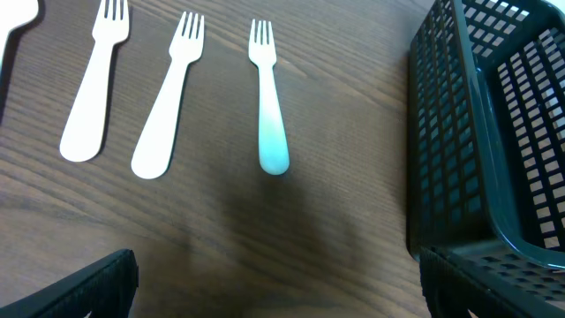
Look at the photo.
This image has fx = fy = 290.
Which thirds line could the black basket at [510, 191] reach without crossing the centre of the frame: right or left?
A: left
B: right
B: right
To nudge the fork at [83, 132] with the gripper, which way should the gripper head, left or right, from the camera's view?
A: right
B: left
B: left
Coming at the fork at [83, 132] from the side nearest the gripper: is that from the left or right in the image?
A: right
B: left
A: right
